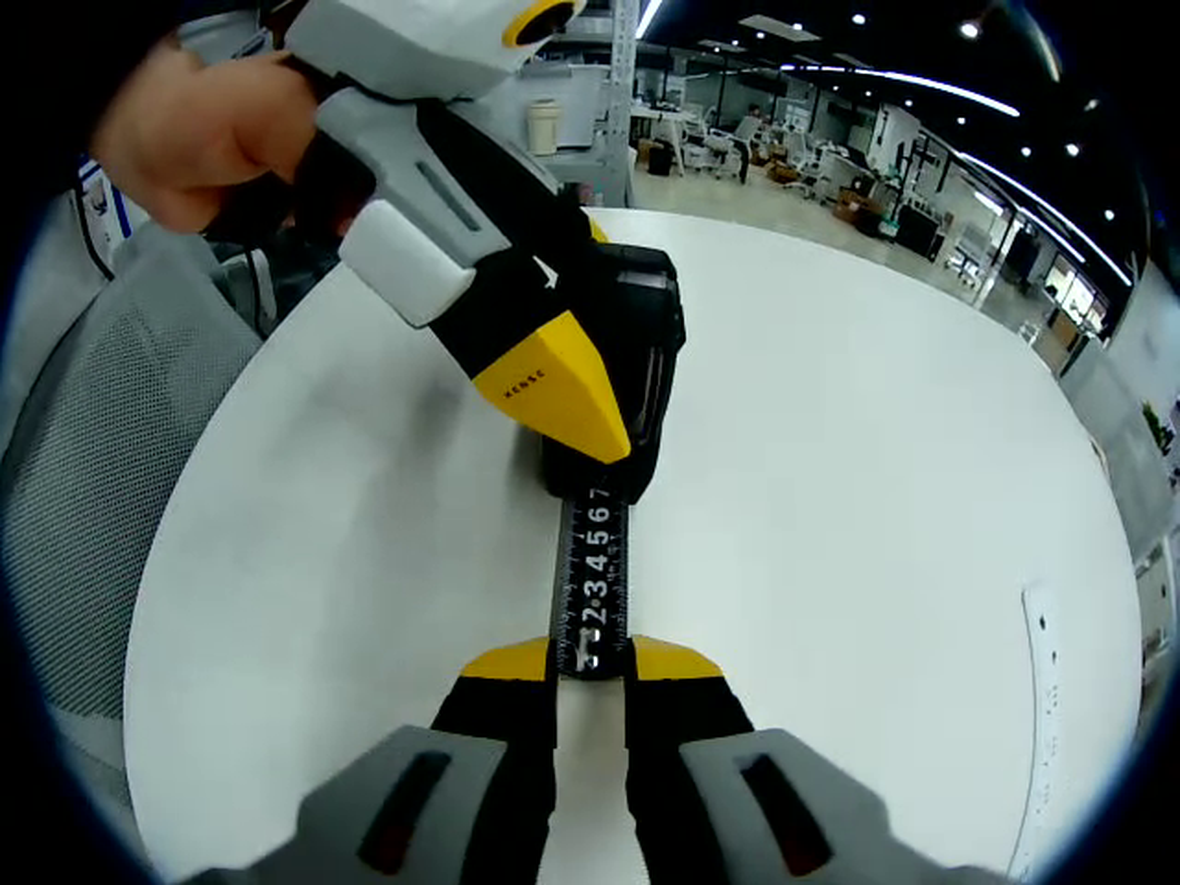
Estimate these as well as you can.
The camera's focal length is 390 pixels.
From where the picture was taken, the tape measure seen at (x=592, y=548) is about 135 mm away.
The width of the tape measure seen at (x=592, y=548) is 23 mm.
